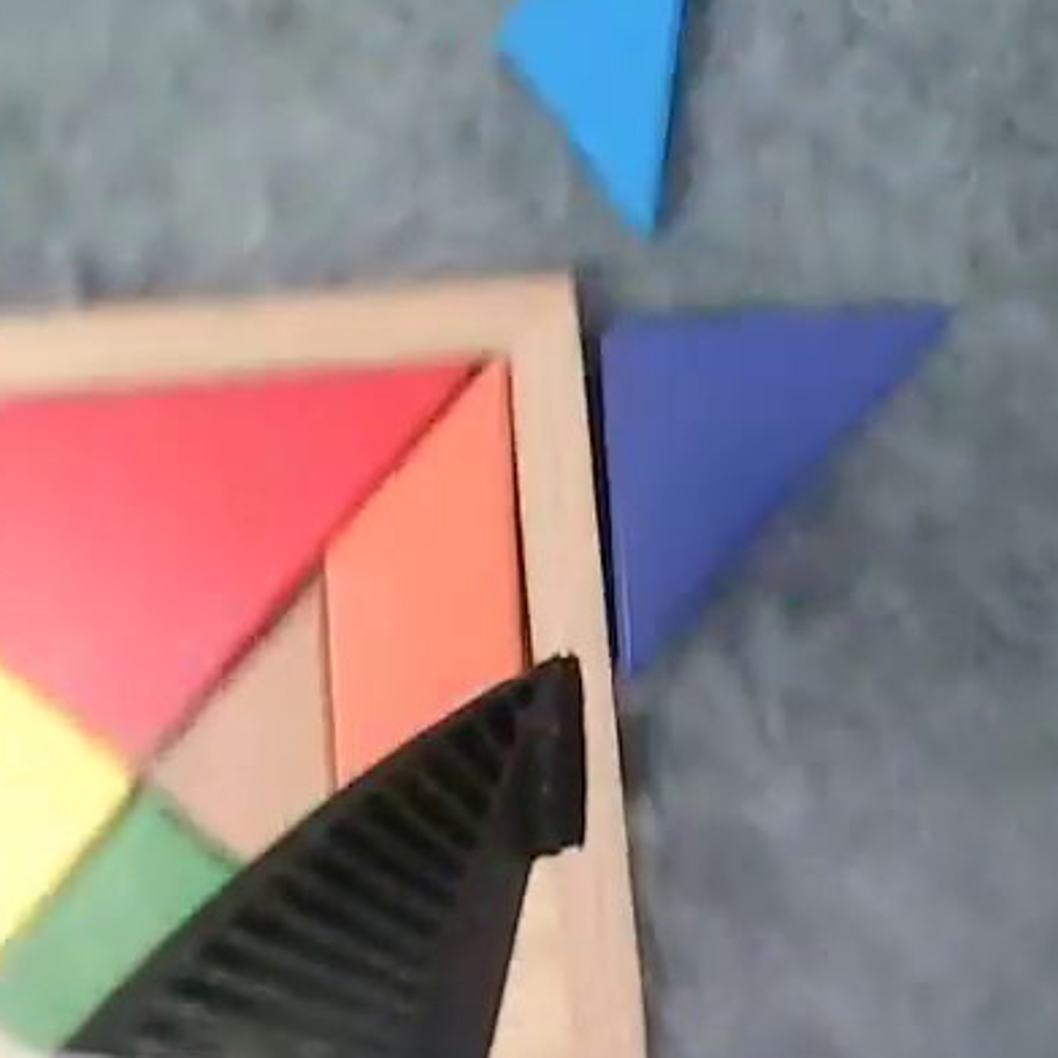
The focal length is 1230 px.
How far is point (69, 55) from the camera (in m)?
0.17
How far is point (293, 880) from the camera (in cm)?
9.3
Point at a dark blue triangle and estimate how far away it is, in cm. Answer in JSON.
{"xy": [723, 423], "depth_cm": 16.5}
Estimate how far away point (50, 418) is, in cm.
15.9
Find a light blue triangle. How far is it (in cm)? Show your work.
Location: (615, 39)
Opposite edges: (502, 34), (681, 58)
Size in pixels = √((681 − 502)² + (58 − 34)²) = 181 px
Physical size ≈ 2.4 cm
Distance from the camera = focal length × physical size ÷ size in pixels = 1230 × 2.4 ÷ 181 = 16.3 cm
